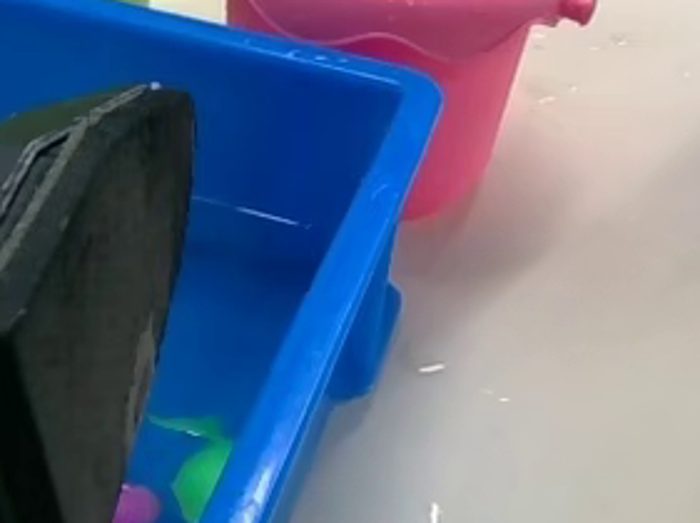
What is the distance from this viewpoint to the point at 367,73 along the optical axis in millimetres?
244

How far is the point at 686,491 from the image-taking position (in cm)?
25.5

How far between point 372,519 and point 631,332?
0.350 feet

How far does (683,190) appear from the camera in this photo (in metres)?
0.352

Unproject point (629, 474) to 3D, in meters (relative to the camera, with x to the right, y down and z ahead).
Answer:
(0.074, 0.056, 0.258)

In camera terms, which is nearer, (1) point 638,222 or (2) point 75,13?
(2) point 75,13

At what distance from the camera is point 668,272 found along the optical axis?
12.60 inches

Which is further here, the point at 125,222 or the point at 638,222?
the point at 638,222

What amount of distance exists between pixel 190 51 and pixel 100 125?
0.184 m

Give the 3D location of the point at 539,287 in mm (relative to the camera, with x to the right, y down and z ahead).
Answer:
(60, 8, 309)

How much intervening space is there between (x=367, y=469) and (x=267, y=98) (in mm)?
98

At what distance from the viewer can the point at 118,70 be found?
264 mm

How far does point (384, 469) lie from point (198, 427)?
0.048 metres

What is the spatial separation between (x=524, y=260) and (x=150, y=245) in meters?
0.242

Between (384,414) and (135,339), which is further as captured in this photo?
(384,414)

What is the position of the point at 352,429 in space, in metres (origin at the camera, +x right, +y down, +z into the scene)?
(0.001, 0.043, 0.260)

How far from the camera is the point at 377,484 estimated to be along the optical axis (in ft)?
0.817

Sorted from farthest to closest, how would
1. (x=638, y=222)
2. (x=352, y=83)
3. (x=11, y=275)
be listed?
(x=638, y=222) > (x=352, y=83) > (x=11, y=275)

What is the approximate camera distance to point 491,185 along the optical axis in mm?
342

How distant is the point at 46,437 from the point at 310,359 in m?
0.116

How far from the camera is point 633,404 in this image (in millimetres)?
277

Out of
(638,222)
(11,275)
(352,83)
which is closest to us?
(11,275)

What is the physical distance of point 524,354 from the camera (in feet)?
0.941
